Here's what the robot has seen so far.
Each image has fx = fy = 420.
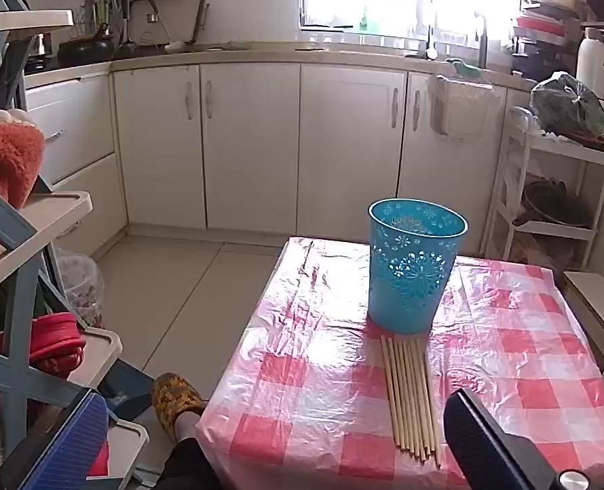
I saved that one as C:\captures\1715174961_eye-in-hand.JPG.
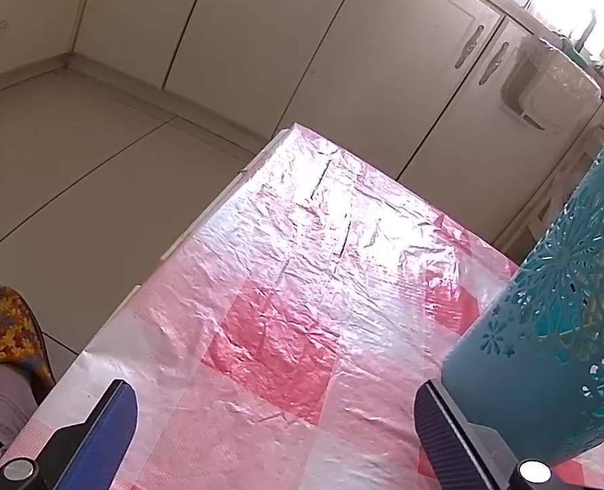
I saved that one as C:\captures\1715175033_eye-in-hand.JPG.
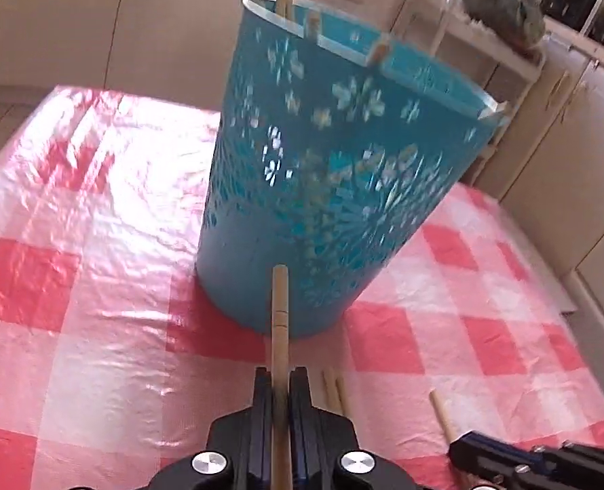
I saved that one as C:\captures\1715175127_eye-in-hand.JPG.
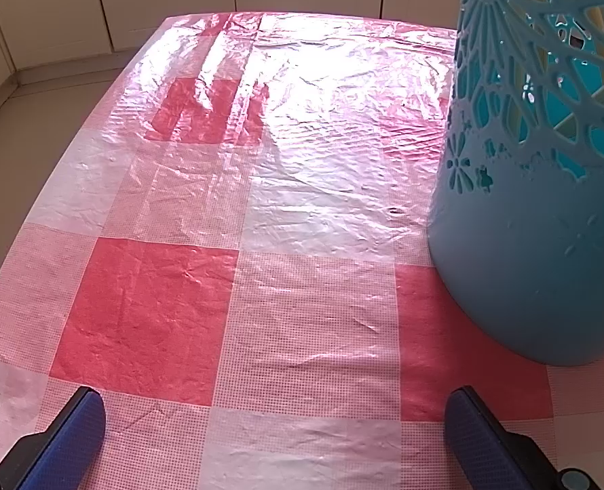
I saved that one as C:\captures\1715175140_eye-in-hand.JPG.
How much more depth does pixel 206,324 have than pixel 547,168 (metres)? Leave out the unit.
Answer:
0.05
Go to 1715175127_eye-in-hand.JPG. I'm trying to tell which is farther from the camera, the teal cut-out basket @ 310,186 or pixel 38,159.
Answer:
pixel 38,159
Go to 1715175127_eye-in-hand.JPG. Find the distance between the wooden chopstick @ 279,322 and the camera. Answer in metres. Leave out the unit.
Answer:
0.14
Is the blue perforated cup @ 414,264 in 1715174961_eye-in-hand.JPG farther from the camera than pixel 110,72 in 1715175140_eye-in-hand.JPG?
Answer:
No
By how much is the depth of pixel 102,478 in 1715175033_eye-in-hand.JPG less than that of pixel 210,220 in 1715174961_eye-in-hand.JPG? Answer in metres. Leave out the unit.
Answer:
1.57
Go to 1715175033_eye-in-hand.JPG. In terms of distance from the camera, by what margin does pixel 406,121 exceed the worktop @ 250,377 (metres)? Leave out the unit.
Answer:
0.91
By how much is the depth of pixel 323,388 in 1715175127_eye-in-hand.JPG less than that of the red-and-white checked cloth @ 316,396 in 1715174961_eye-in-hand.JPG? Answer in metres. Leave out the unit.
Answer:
0.23
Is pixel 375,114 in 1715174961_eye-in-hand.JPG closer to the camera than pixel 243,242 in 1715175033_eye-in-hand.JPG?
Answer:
No
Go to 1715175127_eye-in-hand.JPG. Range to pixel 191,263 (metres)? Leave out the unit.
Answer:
0.25
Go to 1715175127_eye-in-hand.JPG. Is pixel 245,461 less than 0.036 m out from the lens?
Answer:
No
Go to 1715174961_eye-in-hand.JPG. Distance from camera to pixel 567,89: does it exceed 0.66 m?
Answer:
Yes
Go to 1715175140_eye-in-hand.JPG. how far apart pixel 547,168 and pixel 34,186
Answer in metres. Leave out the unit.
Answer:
0.96
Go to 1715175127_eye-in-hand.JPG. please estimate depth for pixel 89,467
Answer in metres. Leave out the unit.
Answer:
0.14
